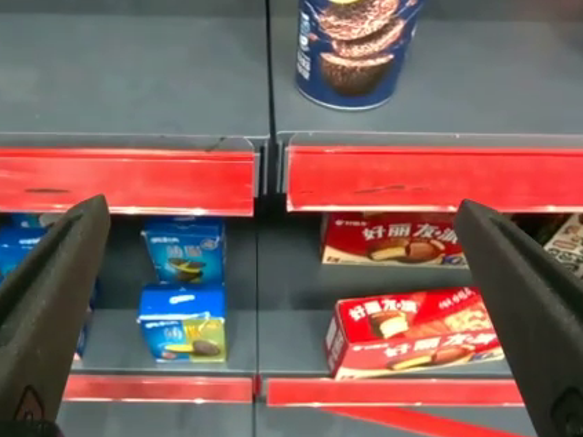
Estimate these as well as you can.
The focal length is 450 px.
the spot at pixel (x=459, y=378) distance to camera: 57 centimeters
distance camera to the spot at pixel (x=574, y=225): 59 centimeters
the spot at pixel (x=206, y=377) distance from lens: 54 centimeters
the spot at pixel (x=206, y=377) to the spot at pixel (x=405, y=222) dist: 32 centimeters
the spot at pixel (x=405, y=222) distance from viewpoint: 59 centimeters
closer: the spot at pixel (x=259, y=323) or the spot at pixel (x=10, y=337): the spot at pixel (x=10, y=337)
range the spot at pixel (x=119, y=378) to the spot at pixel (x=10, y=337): 50 centimeters
